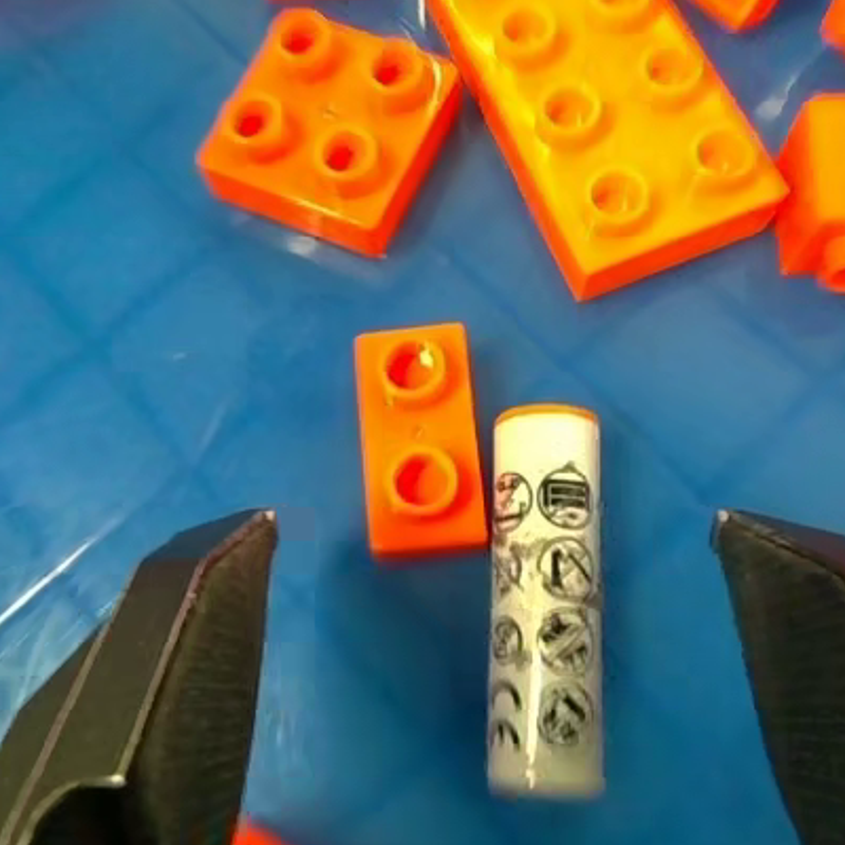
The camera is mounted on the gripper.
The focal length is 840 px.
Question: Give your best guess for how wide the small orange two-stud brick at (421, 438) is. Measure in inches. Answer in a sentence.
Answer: The physical width of the small orange two-stud brick at (421, 438) comes out to 0.6 inches.

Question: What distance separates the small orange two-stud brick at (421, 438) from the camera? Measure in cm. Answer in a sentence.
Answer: From the lens, the small orange two-stud brick at (421, 438) is about 11.8 centimeters away.

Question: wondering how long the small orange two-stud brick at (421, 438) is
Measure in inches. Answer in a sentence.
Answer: The length of the small orange two-stud brick at (421, 438) is about 1.3 inches.

